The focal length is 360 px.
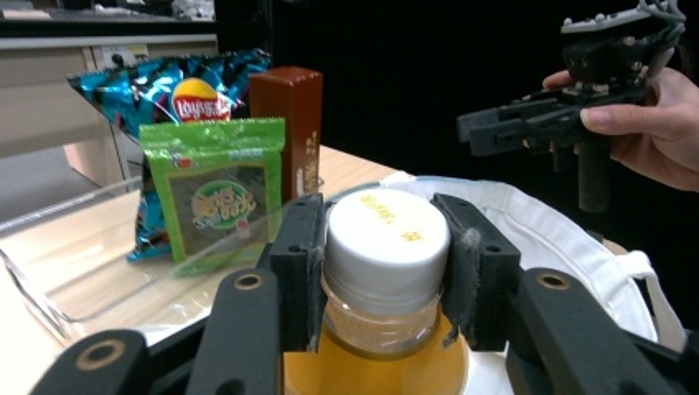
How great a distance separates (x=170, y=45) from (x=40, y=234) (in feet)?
4.57

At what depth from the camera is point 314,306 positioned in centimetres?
7.5

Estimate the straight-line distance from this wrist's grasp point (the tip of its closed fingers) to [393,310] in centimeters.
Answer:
4.3

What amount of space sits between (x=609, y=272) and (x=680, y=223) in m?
0.92

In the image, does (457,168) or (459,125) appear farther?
(457,168)

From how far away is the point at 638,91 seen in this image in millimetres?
265

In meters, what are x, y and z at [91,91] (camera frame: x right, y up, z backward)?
(-0.211, 0.088, -0.291)

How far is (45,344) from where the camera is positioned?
0.938 ft

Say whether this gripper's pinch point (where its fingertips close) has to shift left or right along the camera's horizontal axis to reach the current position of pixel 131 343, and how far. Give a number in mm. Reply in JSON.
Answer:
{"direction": "left", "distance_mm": 43}

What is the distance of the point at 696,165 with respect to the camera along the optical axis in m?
0.26

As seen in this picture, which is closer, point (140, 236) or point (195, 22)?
point (140, 236)

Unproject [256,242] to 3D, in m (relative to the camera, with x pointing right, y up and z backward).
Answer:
(-0.090, -0.043, -0.348)

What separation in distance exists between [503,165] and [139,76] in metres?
1.08

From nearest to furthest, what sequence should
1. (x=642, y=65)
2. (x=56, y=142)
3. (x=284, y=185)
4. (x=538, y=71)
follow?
(x=642, y=65) < (x=284, y=185) < (x=538, y=71) < (x=56, y=142)

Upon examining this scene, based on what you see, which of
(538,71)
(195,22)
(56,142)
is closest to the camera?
(538,71)

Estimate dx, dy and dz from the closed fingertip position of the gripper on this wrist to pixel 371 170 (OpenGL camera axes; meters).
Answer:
(0.029, 0.056, -0.508)

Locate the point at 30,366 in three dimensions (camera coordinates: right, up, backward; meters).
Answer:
(-0.242, -0.128, -0.270)

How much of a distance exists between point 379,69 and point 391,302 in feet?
4.19

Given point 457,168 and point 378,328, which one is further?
point 457,168

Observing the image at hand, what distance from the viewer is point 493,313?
75mm

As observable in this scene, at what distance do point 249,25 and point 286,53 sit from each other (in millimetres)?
173

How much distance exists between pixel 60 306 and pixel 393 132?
1138mm

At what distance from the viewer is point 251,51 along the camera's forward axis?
356 mm

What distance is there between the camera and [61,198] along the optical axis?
1.61m

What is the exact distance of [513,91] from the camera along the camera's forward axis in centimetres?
105.0

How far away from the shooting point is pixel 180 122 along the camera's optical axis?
0.31m

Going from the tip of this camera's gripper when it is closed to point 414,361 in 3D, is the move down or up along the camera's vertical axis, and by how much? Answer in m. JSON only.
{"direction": "down", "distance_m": 0.028}
